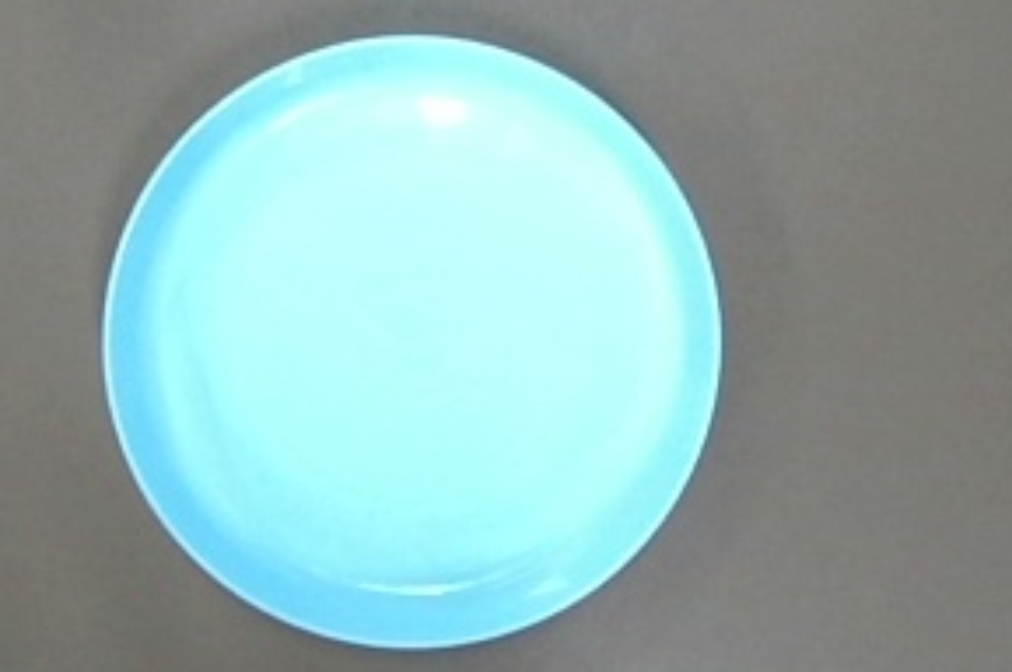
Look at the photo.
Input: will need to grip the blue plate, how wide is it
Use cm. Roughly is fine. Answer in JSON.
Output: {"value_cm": 19}
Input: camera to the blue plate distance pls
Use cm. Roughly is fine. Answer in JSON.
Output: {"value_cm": 42}
